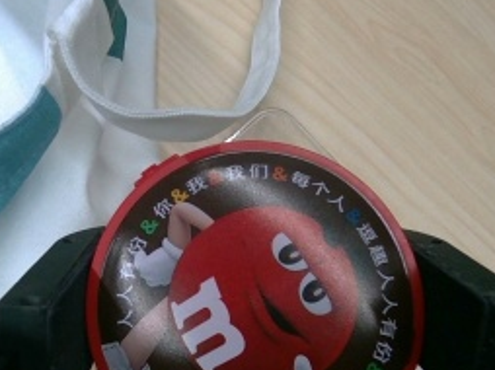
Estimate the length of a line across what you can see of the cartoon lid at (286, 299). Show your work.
Physical span ≈ 6.2 cm
Edges: (88, 299), (421, 299)
Span in the image = 421 − 88 = 333 px
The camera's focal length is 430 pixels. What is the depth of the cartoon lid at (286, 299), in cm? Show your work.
Distance = focal length × physical span ÷ span in the image = 430 × 6.2 ÷ 333 = 8.0 cm
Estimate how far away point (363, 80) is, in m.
0.272
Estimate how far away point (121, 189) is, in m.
0.196
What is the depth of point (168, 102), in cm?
25.8
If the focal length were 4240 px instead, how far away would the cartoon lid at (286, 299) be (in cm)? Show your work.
Distance = focal length × physical span ÷ span in the image = 4240 × 6.2 ÷ 333 = 78.9 cm
